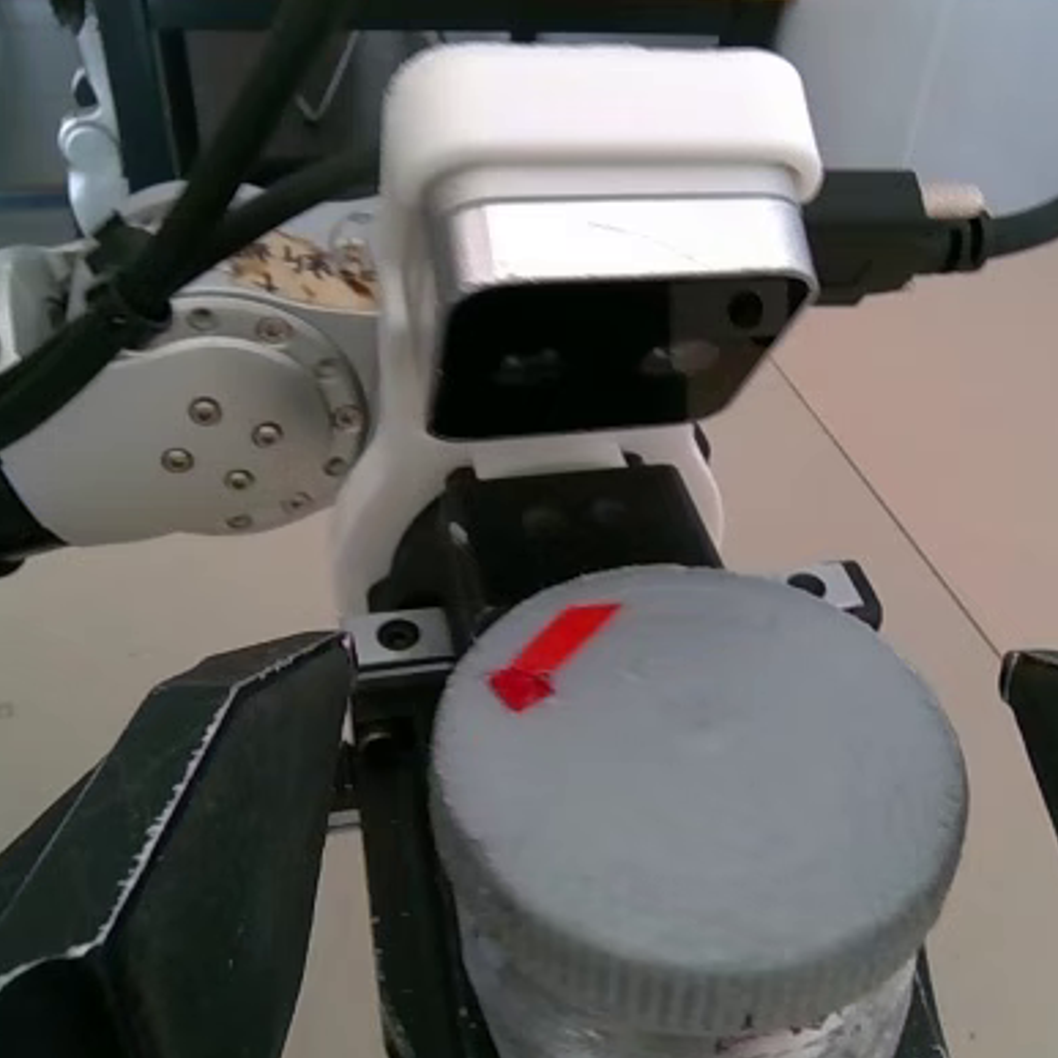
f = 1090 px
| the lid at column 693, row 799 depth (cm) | 8.8 |
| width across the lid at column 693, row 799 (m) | 0.044 |
